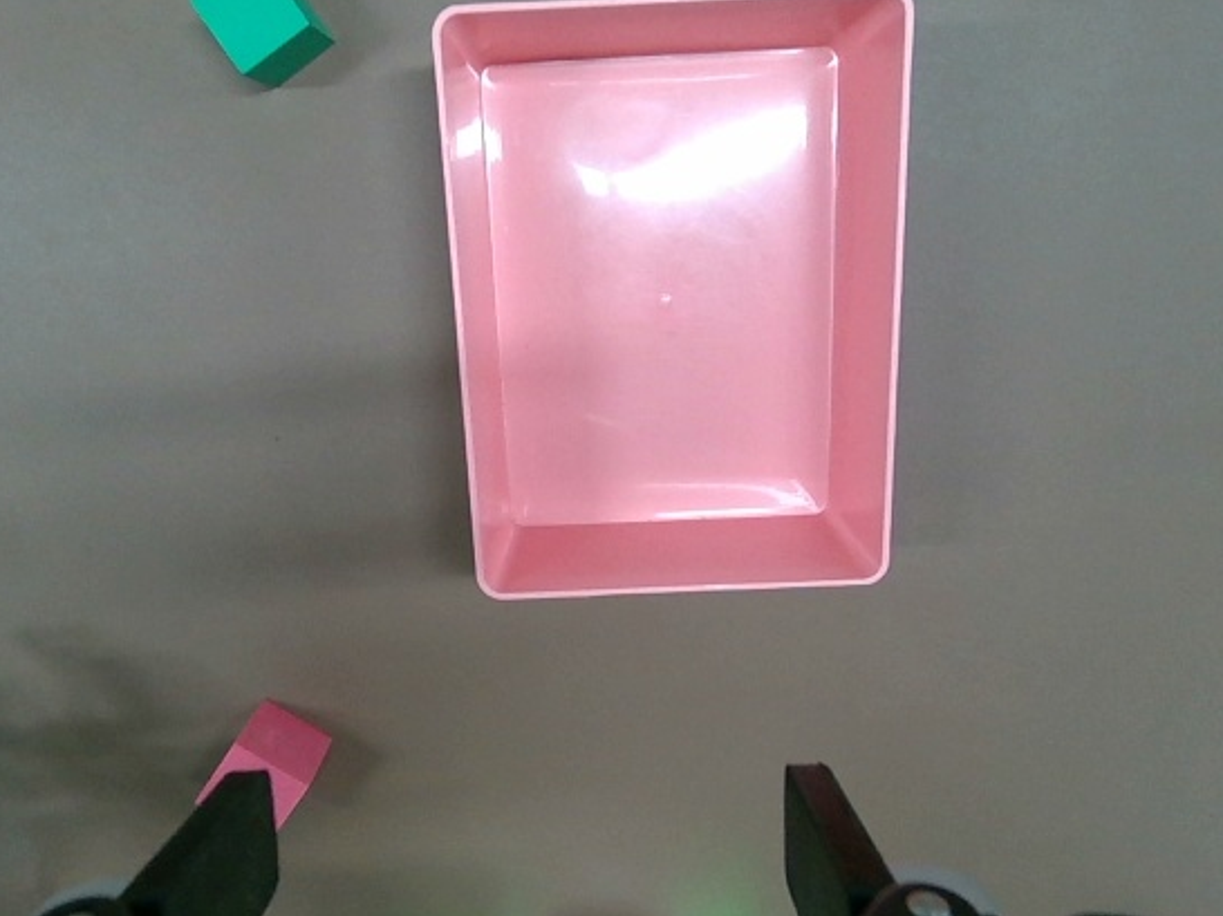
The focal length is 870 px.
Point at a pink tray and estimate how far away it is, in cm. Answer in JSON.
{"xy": [675, 169], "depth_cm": 53.9}
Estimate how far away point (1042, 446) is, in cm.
58.3
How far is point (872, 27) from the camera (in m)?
0.460
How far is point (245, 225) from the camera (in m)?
0.552
